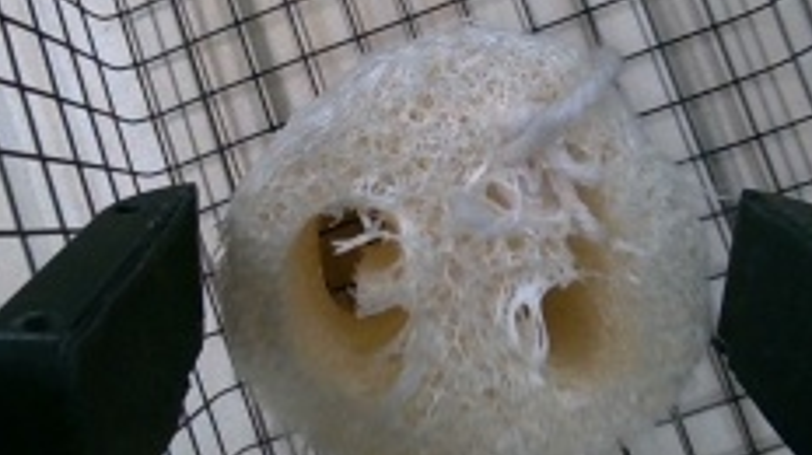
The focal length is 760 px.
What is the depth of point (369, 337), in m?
0.100
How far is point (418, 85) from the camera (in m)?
0.091
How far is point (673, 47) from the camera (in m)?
0.172
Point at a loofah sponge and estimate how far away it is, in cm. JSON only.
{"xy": [463, 285], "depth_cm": 9.3}
